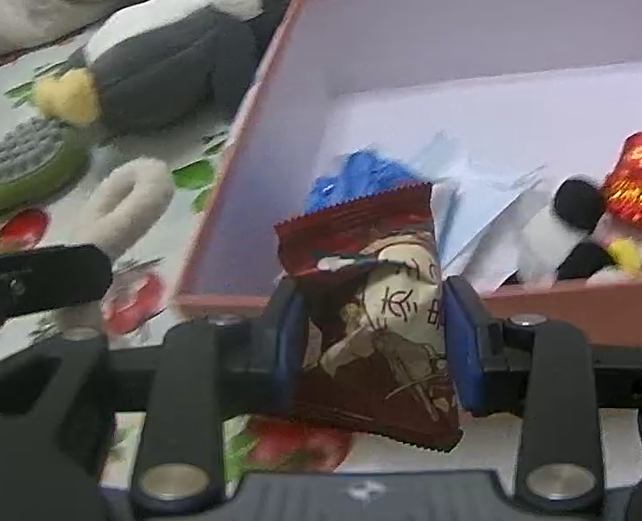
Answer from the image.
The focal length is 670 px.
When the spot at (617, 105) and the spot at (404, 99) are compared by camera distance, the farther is the spot at (404, 99).
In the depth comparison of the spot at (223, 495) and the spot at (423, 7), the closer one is the spot at (223, 495).
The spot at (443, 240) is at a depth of 42.0 centimeters.
